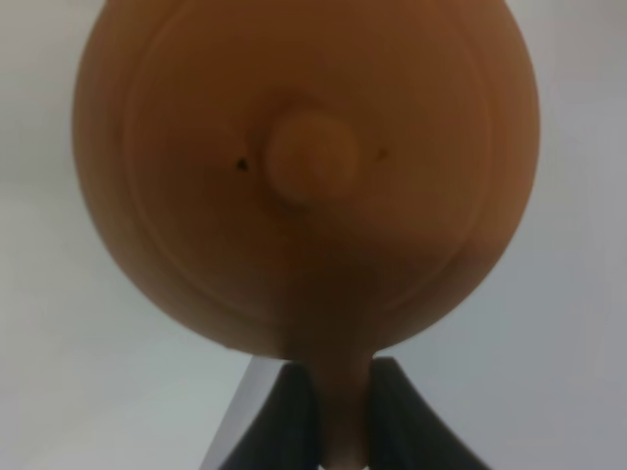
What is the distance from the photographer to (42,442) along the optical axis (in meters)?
0.295

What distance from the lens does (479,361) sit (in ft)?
1.285

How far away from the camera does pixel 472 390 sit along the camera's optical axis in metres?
0.403

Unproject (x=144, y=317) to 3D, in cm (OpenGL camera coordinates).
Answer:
(-8.2, -3.9, -28.7)

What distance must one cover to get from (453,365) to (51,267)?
0.260m

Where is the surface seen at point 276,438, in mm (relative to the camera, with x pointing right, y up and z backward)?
(-6, -30, -87)

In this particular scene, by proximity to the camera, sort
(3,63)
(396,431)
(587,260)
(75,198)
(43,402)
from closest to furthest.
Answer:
(396,431) → (3,63) → (75,198) → (43,402) → (587,260)

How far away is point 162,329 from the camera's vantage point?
305mm

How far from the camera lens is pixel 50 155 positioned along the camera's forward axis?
7.61 inches

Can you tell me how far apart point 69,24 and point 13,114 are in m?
0.031

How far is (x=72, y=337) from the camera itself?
0.259m

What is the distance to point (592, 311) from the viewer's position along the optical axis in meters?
0.390

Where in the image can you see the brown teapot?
(305, 176)

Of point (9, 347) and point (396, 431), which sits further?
point (9, 347)

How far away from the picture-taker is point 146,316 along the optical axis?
0.943 feet

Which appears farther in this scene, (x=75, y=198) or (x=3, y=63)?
(x=75, y=198)

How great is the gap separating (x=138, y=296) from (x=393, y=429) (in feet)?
0.676

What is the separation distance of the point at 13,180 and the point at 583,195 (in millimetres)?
302
